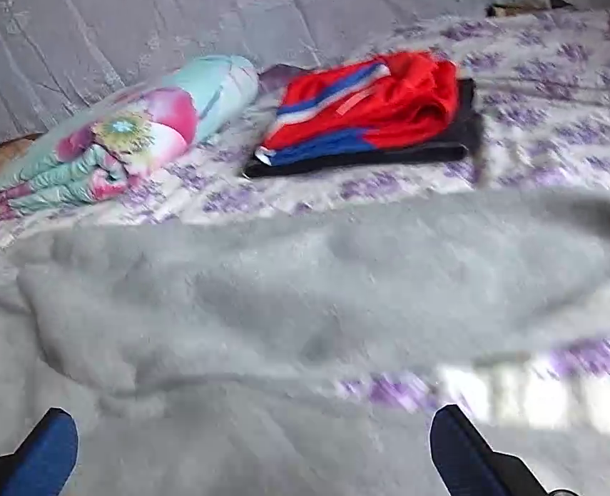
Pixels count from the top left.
Prompt: What's the as-the-crow-flies distance from the spot at pixel column 262, row 439 to the spot at pixel column 78, row 373? (in millimetres) No need to be exact.
Response: 140

Prompt: Need to know the nearer one: the spot at pixel column 78, row 373 or the spot at pixel column 344, row 419.
Response: spot at pixel column 344, row 419

Prompt: Is it the case that the spot at pixel column 314, row 128 lies farther from the camera than the spot at pixel column 262, row 439? (yes/no)
Response: Yes.

Prompt: Tell me which of the spot at pixel column 232, row 312 and the spot at pixel column 595, row 59 sits nearer to the lens.
Response: spot at pixel column 232, row 312

